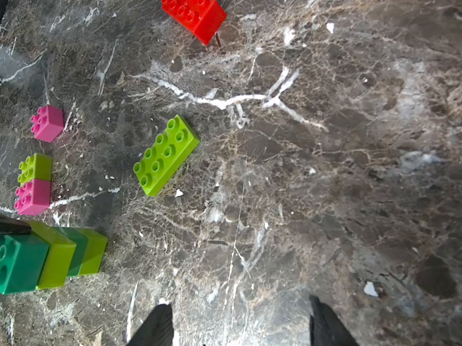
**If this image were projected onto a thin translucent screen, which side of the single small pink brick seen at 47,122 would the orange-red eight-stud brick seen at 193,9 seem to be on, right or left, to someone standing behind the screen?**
Left

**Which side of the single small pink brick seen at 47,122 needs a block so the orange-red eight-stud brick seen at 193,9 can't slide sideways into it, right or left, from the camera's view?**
Right

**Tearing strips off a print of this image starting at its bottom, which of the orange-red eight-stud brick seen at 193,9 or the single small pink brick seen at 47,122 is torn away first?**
The single small pink brick

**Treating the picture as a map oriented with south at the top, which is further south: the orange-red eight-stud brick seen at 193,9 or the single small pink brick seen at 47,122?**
The orange-red eight-stud brick

